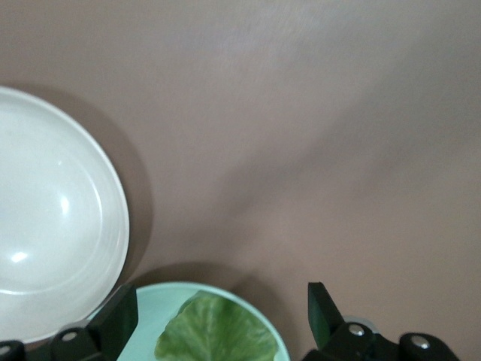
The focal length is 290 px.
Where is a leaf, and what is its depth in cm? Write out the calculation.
Pixel: (213, 329)
Endpoints: (166, 326), (265, 326)
Span in pixels = 265 − 166 = 99 px
Physical span ≈ 8.2 cm
Distance from the camera = focal length × physical span / span in pixels = 290 × 8.2 / 99 = 24.0 cm
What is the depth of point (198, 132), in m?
0.228
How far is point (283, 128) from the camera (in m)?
0.232
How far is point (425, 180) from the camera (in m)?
0.246
